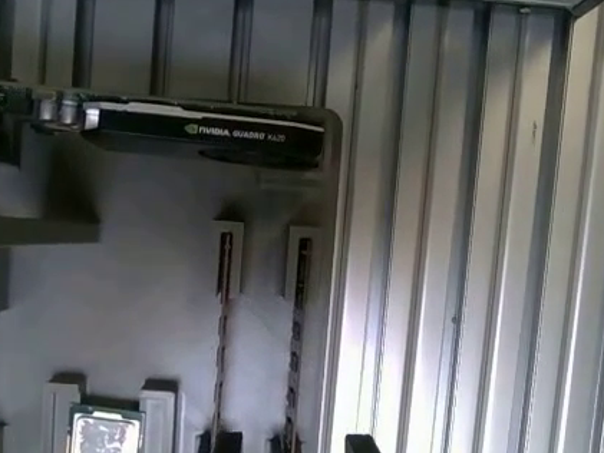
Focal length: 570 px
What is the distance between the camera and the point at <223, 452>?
13.3 centimeters from the camera.
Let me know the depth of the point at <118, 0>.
28.0 centimeters from the camera.
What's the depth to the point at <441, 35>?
The depth is 29.4 centimeters.
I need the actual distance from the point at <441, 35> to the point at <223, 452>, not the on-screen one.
About 23.6 centimeters.
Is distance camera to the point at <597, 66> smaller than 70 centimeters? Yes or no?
Yes
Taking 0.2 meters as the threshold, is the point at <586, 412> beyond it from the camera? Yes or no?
Yes
